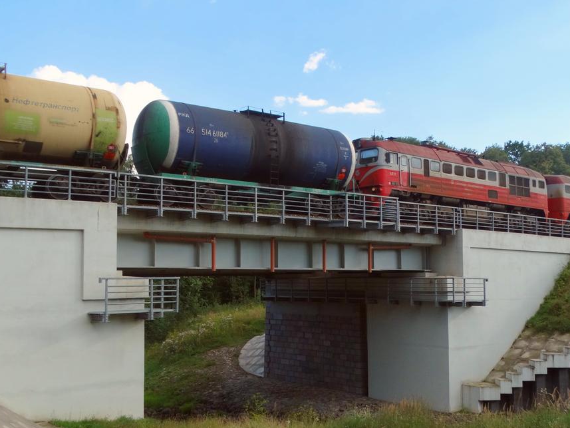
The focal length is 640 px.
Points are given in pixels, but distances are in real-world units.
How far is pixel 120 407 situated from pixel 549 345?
16.3m

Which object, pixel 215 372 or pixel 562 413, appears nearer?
pixel 562 413

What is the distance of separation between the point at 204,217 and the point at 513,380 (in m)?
12.5

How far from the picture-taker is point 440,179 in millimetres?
27199

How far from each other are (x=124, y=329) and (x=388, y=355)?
483 inches

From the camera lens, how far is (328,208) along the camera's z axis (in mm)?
20402

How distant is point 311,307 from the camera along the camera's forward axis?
93.0 feet

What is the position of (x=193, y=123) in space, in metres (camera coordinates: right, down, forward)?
(-2.72, -2.68, 18.83)

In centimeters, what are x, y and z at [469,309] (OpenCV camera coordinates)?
(678, 349, 2329)

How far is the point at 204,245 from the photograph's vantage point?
1838 centimetres

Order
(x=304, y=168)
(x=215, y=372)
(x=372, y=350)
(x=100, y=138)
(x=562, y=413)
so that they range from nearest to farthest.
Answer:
1. (x=562, y=413)
2. (x=100, y=138)
3. (x=304, y=168)
4. (x=372, y=350)
5. (x=215, y=372)

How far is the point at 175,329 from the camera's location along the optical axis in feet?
132

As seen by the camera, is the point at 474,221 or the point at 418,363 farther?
the point at 474,221

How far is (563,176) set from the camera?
35.9m

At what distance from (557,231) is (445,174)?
20.3 ft

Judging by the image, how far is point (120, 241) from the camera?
1673 cm

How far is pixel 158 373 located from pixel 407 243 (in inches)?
620

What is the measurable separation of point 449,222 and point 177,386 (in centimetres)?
1431

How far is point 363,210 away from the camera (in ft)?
68.4

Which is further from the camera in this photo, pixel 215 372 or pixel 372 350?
pixel 215 372

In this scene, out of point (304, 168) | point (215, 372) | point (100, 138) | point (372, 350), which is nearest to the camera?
point (100, 138)

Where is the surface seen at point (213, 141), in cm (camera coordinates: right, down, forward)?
(-215, -217, 1905)

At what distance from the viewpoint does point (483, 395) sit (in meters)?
21.6
